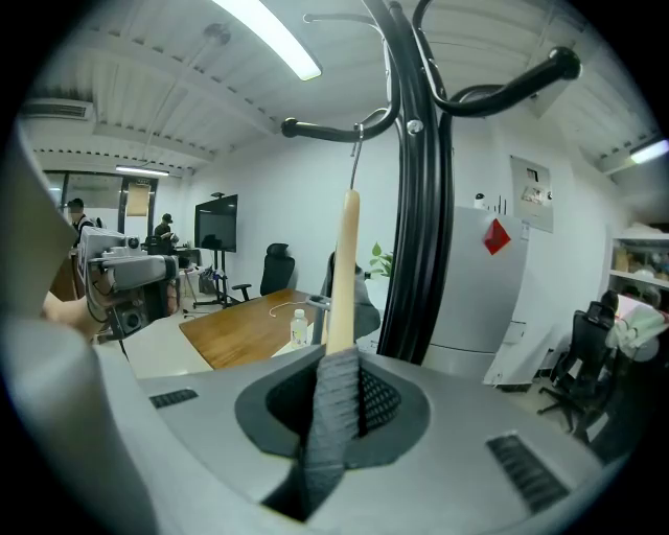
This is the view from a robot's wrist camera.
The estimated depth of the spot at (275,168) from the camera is 174.5 cm.
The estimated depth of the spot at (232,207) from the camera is 163.7 cm.
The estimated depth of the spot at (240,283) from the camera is 222.9 cm.
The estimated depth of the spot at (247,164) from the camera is 194.2 cm.
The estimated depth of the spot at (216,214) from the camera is 178.0 cm.
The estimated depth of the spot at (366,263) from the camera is 145.9 cm.
